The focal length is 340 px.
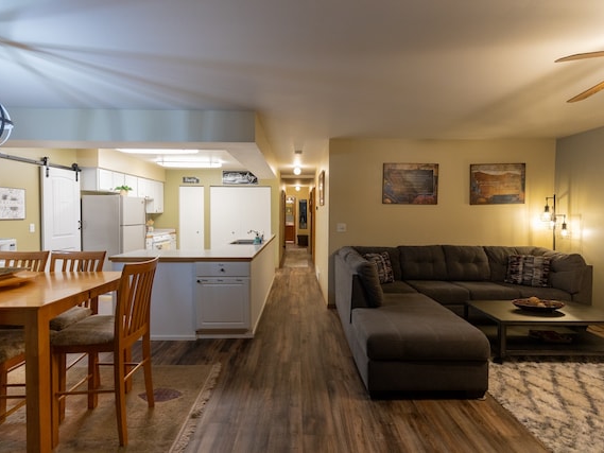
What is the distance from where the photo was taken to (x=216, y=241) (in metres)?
7.73

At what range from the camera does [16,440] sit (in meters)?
1.88

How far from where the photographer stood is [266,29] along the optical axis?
1912 mm

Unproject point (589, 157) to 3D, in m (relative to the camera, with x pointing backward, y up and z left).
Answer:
(-4.18, 0.85, -3.54)

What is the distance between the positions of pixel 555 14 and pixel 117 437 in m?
3.34

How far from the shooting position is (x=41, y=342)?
157 cm

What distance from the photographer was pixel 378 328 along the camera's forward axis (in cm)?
242

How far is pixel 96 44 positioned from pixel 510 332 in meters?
4.20

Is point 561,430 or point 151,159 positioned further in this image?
point 151,159

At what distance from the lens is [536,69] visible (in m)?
2.44

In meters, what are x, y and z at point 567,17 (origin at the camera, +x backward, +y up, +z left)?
(-1.80, 1.11, -1.41)

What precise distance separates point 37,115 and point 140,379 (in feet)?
9.10

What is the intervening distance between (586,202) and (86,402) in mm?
5588

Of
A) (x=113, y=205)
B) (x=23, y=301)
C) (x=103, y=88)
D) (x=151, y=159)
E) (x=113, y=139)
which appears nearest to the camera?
(x=23, y=301)

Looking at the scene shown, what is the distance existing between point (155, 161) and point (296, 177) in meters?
3.79

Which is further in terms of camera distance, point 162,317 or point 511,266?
point 511,266

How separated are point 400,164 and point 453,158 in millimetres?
750

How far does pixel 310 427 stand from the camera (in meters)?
2.05

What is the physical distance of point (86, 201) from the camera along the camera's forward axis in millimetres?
5289

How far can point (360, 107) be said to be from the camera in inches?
130

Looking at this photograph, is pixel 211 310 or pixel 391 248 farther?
pixel 391 248

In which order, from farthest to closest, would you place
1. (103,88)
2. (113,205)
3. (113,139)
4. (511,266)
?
1. (113,205)
2. (511,266)
3. (113,139)
4. (103,88)

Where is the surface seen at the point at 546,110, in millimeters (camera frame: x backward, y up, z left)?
(-3421, 1168, -2464)
